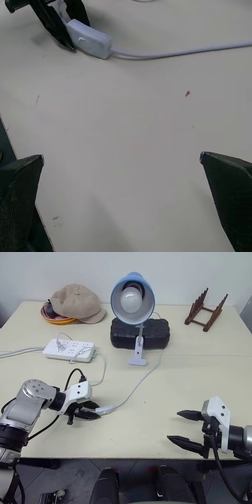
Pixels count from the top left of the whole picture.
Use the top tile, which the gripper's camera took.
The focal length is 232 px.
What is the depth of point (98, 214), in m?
0.165
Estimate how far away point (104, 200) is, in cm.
17.0
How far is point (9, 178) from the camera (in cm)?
7.2
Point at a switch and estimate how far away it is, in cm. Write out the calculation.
Position in the image: (89, 40)
Opposite edges: (67, 29), (112, 51)
Apparent size = sqrt((112 - 67)^2 + (51 - 29)^2) = 50 px
Real size: about 5.9 cm
Depth = focal length * real size / apparent size = 232 * 5.9 / 50 = 27.4 cm
